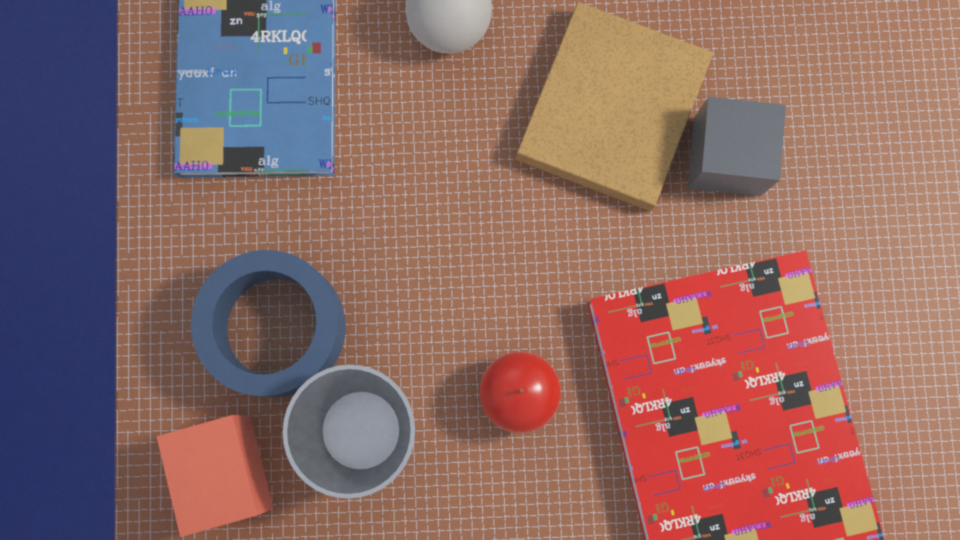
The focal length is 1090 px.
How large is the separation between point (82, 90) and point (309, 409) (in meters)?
1.050

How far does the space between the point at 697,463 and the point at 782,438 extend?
0.065 m

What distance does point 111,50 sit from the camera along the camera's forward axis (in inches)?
65.06

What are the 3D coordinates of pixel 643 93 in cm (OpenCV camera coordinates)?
(12.6, -13.7, 84.1)

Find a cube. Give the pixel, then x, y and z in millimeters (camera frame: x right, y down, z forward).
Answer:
[736,146], at (189, -91, 800)

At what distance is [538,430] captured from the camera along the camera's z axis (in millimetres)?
828

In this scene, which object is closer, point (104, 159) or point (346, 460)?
point (346, 460)

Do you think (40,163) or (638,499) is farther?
(40,163)

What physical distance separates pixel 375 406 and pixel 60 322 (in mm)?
937

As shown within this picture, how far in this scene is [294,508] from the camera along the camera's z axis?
0.820m

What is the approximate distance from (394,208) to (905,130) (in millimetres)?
409

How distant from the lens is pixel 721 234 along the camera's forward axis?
33.42 inches

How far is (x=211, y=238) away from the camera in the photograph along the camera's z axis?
2.787 ft

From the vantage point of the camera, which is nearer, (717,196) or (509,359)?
(509,359)

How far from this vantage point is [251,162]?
0.841 metres

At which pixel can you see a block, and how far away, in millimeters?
(214, 473), 765 millimeters

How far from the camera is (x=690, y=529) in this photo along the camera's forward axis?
2.592 ft

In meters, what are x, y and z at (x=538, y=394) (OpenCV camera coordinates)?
(0.042, 0.089, 0.778)

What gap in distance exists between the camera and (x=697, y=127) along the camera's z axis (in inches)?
32.95
